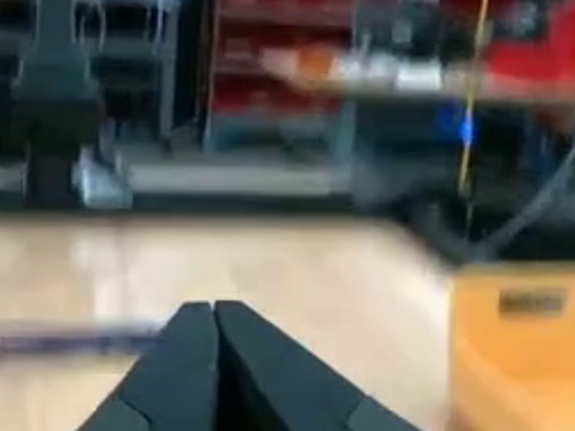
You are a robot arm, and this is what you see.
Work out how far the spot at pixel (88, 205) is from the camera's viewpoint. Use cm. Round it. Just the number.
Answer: 74
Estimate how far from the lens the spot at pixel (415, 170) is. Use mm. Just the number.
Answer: 3564
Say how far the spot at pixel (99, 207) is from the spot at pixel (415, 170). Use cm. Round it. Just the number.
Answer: 293
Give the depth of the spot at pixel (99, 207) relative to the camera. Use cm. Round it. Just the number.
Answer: 74
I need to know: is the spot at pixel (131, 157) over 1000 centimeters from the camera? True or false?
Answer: False.
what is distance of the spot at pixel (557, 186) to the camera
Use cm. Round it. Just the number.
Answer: 376
